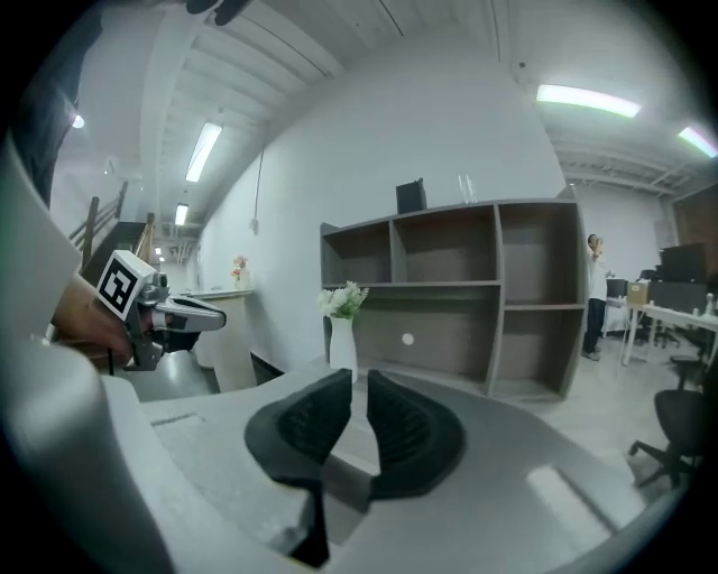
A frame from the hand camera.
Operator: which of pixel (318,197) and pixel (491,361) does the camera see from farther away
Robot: pixel (318,197)
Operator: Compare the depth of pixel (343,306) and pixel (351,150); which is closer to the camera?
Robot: pixel (343,306)
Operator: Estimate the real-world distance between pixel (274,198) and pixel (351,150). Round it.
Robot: 75 cm
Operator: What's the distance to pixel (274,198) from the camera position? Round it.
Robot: 117 cm
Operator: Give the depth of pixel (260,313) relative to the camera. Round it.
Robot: 134 cm
